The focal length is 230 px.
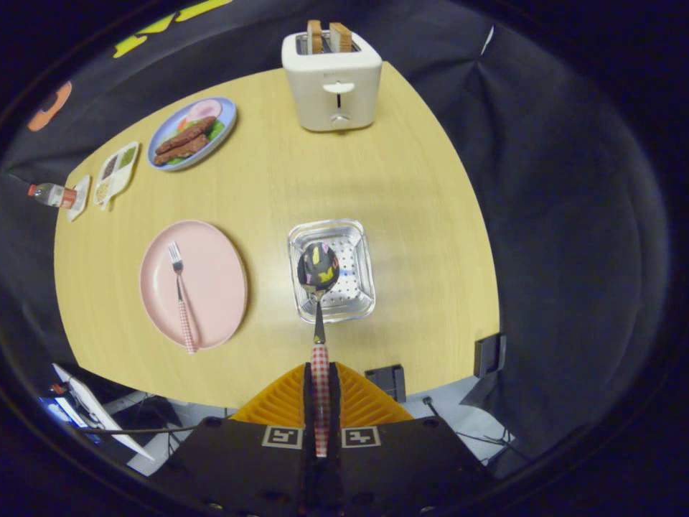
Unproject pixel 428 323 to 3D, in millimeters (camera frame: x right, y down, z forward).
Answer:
(115, 100, 290)

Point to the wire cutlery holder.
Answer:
(360,241)

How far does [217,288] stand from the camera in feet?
0.952

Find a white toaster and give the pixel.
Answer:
[335,72]

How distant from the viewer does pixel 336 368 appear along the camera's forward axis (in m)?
0.115

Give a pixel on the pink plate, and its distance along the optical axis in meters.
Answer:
(217,288), 0.290 meters

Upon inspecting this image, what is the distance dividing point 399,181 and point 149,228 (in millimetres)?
438

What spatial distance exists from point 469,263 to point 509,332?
165mm

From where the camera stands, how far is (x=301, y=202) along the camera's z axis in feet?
1.040

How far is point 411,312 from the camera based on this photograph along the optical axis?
0.292 meters

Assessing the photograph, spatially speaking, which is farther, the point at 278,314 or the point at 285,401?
the point at 278,314

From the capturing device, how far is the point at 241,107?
332 millimetres

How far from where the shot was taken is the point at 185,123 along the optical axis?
302 mm

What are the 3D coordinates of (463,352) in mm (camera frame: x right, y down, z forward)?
(179, 156, 281)

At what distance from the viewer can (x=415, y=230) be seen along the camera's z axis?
0.313 m

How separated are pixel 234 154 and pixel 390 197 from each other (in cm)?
27.2

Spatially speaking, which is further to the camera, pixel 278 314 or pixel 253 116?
pixel 253 116

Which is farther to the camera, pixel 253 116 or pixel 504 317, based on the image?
pixel 253 116

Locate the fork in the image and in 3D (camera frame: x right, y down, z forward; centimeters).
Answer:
[181, 290], at (-25.0, 5.6, 28.8)

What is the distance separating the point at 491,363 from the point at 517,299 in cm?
12.6

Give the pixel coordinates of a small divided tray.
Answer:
(115, 171)

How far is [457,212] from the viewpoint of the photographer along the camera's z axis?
0.320 m

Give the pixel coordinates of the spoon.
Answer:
(318, 273)
